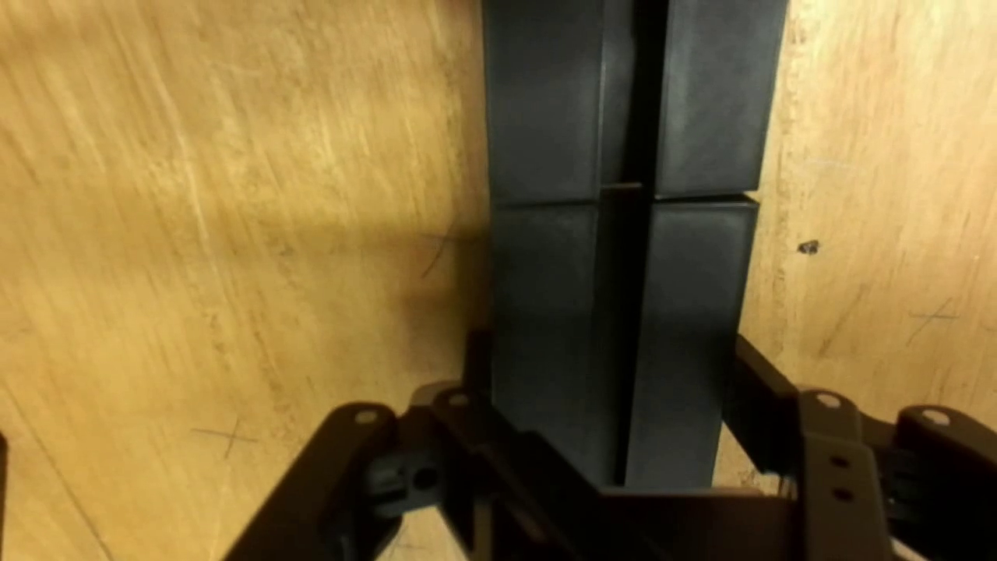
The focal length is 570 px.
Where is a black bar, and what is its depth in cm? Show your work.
Pixel: (689, 312)
Endpoints: (639, 338), (732, 348)
Size in pixels = √((732 − 639)² + (348 − 338)²) = 94 px
Physical size ≈ 2.4 cm
Distance from the camera = focal length × physical size / size in pixels = 570 × 2.4 / 94 = 14.6 cm
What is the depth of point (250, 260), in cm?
14.9
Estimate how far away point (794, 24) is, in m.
0.13
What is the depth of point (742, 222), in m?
0.13
